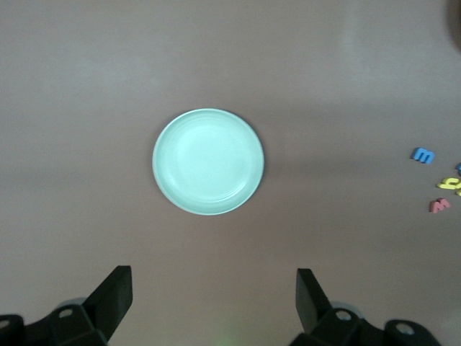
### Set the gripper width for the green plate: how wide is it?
20.2 centimetres.

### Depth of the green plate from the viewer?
52.9 centimetres.

